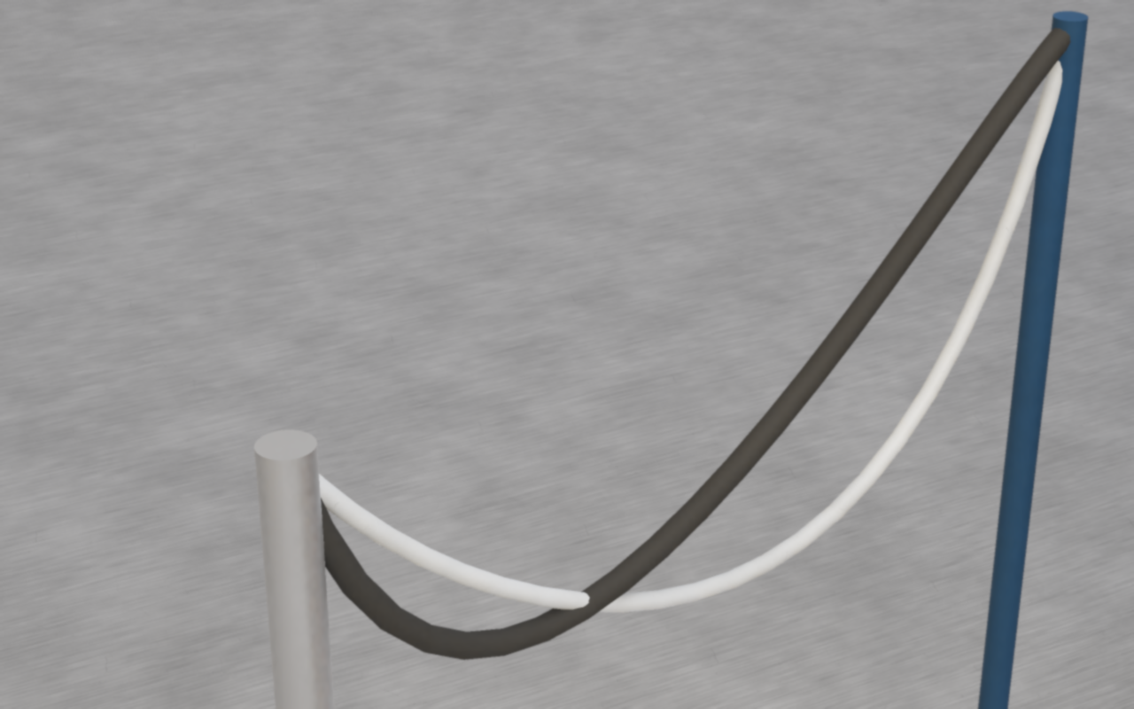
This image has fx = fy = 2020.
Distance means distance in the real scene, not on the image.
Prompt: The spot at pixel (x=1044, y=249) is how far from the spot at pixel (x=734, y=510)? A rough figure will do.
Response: 0.5 m

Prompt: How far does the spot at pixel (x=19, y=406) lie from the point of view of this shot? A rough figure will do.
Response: 1.4 m

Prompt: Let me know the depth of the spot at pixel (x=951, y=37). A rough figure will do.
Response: 2.2 m

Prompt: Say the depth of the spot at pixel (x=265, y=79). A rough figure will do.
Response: 2.1 m

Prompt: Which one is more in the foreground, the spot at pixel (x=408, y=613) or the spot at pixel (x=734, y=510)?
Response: The spot at pixel (x=408, y=613)

